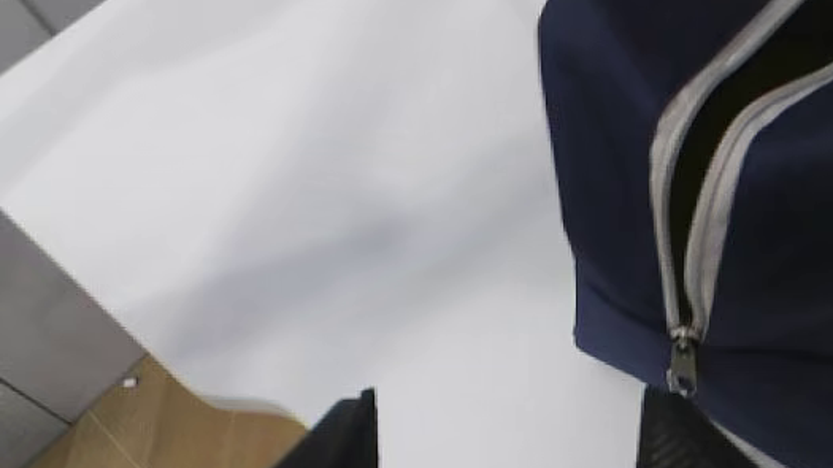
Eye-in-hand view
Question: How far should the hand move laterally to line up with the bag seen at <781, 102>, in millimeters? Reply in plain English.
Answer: It comes to 68 millimetres to the right.

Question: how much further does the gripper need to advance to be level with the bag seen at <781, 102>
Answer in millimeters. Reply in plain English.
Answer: Looks like 86 millimetres.

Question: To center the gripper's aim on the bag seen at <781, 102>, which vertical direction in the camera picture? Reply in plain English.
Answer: It's up.

